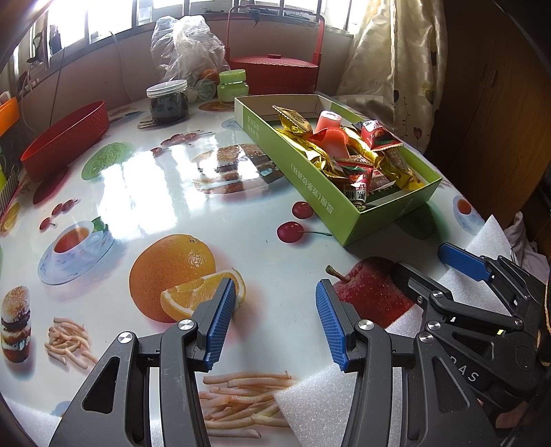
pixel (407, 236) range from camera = 17 centimeters
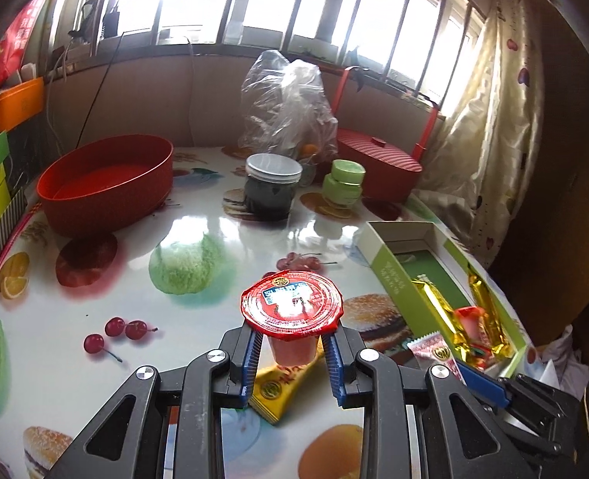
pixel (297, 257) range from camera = 26 centimeters
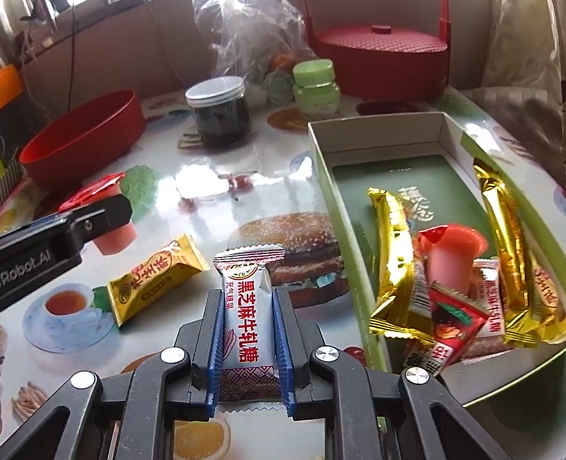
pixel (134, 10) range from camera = 40 centimeters
